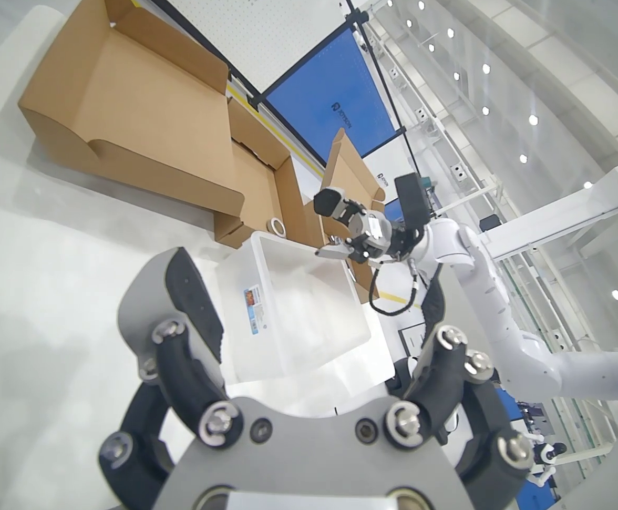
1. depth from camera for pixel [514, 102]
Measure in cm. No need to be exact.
Approximately 436cm.
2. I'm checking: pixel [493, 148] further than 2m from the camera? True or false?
True.
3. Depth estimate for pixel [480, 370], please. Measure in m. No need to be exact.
The depth is 0.08m.
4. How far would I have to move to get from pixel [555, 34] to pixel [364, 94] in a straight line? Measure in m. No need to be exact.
Roughly 3.97m in a straight line.
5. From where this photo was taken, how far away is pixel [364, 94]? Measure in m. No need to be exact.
Close to 2.50m.
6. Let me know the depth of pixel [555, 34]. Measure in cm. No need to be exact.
Close to 342cm.
